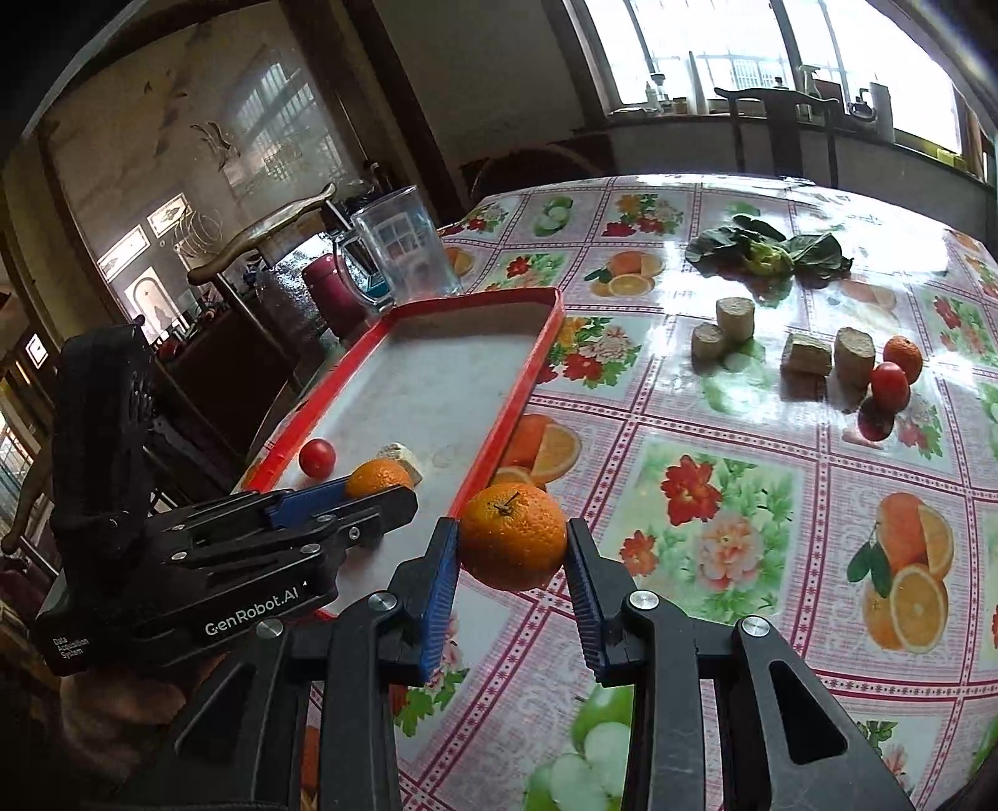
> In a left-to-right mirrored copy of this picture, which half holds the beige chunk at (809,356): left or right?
left
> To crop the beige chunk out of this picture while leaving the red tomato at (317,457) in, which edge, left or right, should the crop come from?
right
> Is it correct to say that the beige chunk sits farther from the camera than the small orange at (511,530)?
yes
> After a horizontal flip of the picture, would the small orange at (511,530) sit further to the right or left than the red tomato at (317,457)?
left
